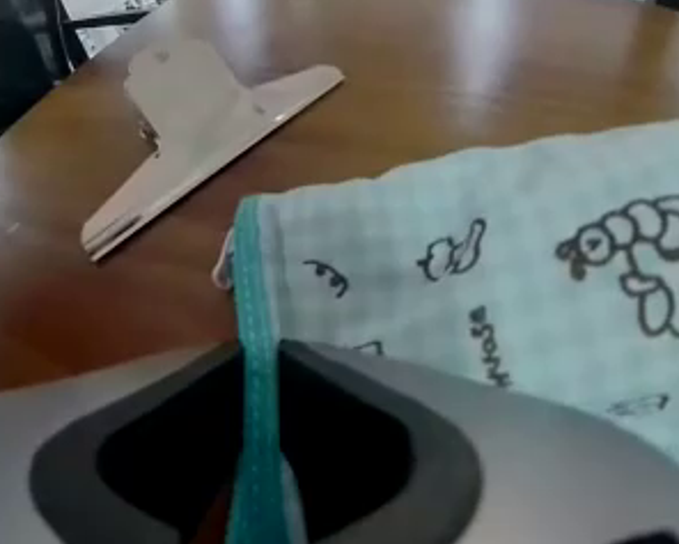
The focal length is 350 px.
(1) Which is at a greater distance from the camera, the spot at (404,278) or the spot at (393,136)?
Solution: Looks like the spot at (393,136).
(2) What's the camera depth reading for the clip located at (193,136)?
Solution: It's about 15.9 cm away.
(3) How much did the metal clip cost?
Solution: Can't tell from the photo.
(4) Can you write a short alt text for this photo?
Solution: A robot gripper holds the teal edge of a light green checked pouch with black doodles, near a metal clip on a wooden table.
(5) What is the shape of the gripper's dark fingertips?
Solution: Each one is roughly triangular with rounded corners and a dark opening in the middle.
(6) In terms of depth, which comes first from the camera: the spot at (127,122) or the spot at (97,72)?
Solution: Should be the spot at (127,122).
